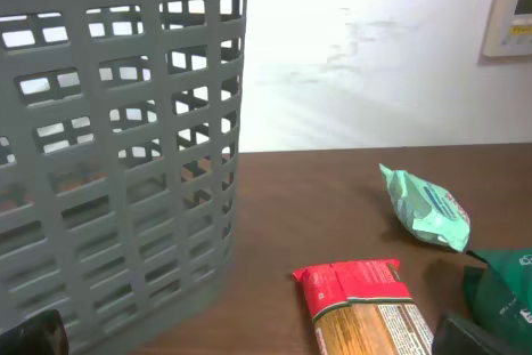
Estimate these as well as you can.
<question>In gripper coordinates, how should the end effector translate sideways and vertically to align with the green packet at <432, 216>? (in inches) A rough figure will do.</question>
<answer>right 7, down 4</answer>
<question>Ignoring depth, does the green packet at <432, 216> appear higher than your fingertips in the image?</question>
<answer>yes</answer>
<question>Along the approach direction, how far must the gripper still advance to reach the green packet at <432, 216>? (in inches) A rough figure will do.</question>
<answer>10</answer>
